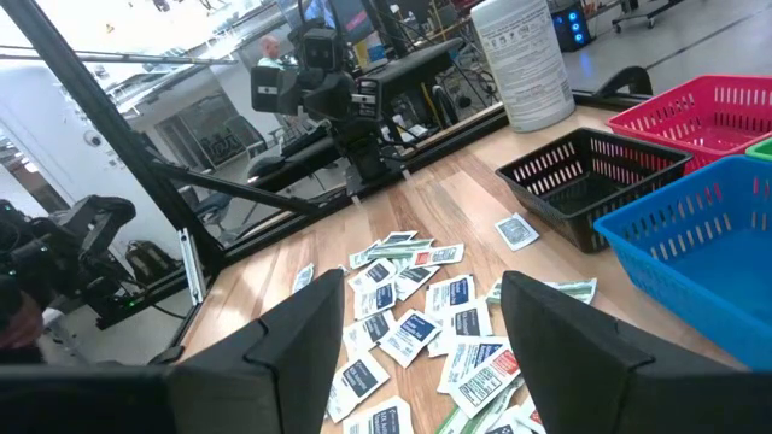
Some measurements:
1. Output the position of the white printed packet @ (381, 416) minus the position of the fingertips, along camera axes x forward, y left, z up, in millimetres.
(175, 13, -126)
